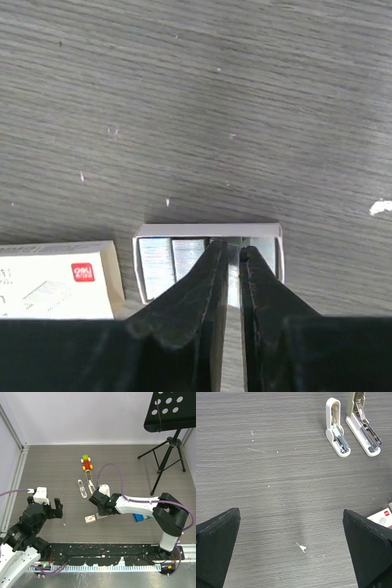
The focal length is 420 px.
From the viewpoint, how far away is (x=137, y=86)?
0.506 feet

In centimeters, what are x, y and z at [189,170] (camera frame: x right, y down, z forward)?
(-0.2, -1.0, 16.1)

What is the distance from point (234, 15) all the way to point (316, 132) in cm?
4.9

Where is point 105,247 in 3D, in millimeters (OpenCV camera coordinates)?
(-35, 20, 168)

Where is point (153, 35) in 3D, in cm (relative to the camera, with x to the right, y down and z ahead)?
(-1.4, -5.5, 14.8)

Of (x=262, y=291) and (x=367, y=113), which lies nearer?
(x=262, y=291)

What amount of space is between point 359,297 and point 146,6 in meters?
0.14

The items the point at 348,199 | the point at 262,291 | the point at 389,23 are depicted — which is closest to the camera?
the point at 262,291

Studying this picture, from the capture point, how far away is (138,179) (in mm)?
165

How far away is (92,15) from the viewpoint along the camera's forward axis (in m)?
0.15

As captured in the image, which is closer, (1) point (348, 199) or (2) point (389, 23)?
(2) point (389, 23)

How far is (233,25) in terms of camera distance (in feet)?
0.47

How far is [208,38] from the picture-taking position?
0.475ft

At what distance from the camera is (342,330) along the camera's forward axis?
3.3cm

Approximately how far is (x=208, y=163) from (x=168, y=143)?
0.02m

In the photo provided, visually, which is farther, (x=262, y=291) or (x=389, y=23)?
(x=389, y=23)

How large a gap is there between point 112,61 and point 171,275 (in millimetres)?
82

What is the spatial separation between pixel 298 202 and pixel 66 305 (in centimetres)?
10.1

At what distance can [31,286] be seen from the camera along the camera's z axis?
0.17 meters

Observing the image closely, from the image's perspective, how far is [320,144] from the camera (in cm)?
15.0

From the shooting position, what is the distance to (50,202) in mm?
175

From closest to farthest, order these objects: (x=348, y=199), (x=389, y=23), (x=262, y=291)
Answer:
(x=262, y=291) → (x=389, y=23) → (x=348, y=199)

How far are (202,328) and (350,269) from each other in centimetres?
10.4
